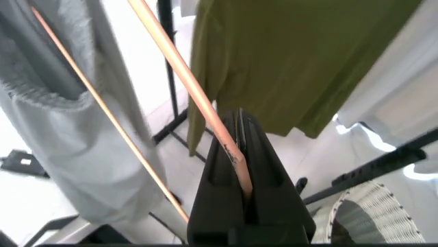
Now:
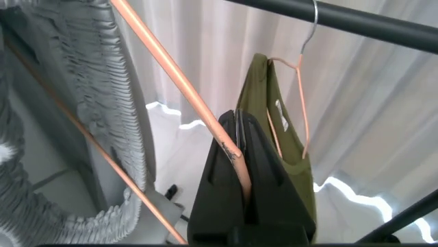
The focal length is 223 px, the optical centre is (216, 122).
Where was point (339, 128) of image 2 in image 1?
[388, 65]
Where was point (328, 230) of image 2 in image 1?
[342, 168]
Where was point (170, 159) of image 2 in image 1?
hidden
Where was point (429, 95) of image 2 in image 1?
out of view
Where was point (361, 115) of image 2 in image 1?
[423, 51]
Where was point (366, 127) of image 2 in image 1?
[423, 66]
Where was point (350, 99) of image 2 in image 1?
[416, 29]
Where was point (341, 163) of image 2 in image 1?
[377, 106]
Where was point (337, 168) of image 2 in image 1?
[370, 111]
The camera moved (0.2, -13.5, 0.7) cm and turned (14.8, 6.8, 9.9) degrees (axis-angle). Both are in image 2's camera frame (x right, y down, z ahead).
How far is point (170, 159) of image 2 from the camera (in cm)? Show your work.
Same point in image 1: hidden, so can't triangulate
Estimated depth ~ 146.6 cm
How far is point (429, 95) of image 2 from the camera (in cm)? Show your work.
Same point in image 1: out of view, so can't triangulate
Estimated depth ~ 82.1 cm
